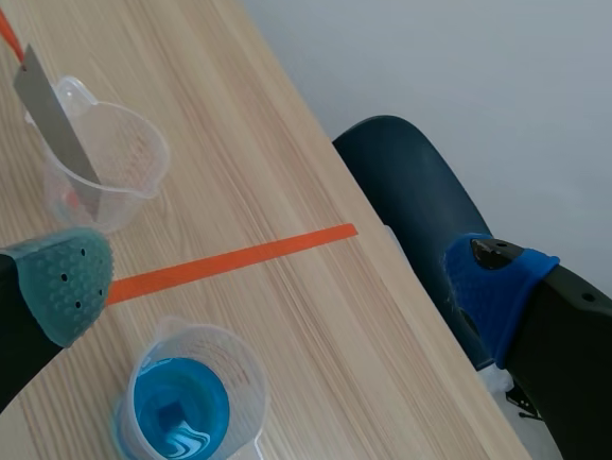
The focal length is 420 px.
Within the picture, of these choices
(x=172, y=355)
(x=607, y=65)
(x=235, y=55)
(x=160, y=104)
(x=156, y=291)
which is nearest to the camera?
(x=172, y=355)

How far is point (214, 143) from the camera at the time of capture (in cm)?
52.4

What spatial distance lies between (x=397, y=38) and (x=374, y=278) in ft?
2.433

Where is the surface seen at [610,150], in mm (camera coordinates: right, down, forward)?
(838, -219, 1107)

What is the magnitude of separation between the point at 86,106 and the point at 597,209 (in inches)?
55.52

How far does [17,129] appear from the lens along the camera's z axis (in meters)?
0.392

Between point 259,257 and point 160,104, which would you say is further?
point 160,104

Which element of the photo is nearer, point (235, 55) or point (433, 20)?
point (235, 55)

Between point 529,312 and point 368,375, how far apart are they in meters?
0.403

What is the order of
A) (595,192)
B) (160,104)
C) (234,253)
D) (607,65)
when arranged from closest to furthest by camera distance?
1. (234,253)
2. (160,104)
3. (607,65)
4. (595,192)

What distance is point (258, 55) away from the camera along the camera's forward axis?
0.687 meters

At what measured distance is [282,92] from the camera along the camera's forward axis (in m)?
0.667

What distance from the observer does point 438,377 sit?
0.517m

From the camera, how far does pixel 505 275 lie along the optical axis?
8.9 centimetres

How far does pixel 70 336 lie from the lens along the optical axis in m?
0.095

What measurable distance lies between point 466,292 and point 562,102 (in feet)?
3.908

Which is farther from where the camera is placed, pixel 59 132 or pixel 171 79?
pixel 171 79

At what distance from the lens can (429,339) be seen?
0.546 m

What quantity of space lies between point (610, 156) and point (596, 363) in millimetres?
1341

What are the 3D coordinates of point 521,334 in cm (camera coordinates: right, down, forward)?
(4.6, 2.2, 8.7)

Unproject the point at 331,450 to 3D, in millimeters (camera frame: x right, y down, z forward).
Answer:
(24, 210, 388)

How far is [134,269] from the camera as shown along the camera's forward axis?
381 mm

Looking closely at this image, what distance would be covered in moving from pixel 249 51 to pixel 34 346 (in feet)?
2.199
